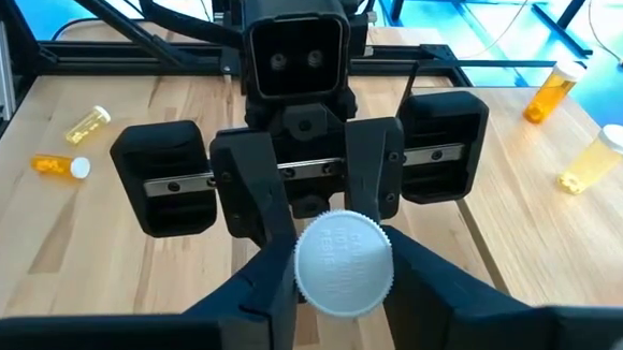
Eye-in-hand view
Can you tell how far pixel (178, 82) is from the camera? About 23.4 inches.
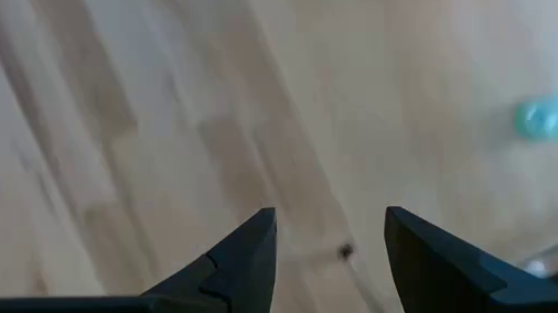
Can you tell how far pixel (397, 7) is from the camera? About 7.4 inches.
